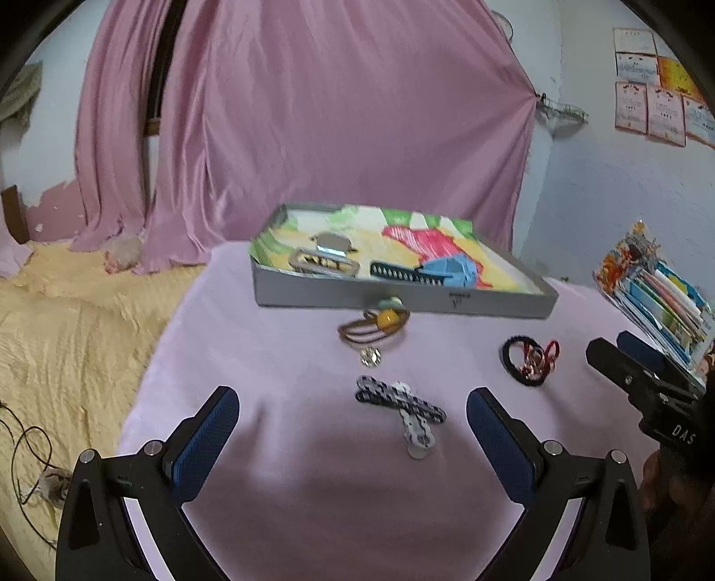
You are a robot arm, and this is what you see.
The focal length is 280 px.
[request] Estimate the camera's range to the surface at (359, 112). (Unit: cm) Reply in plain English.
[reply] The surface at (359, 112) has a depth from the camera of 82.2 cm.
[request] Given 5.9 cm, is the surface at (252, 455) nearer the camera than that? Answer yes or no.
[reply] No.
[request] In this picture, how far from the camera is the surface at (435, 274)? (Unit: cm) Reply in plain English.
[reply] The estimated depth of the surface at (435, 274) from the camera is 25.9 cm.
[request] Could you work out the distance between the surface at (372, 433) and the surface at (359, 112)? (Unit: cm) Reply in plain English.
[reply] distance from the surface at (372, 433) to the surface at (359, 112) is roughly 105.3 cm
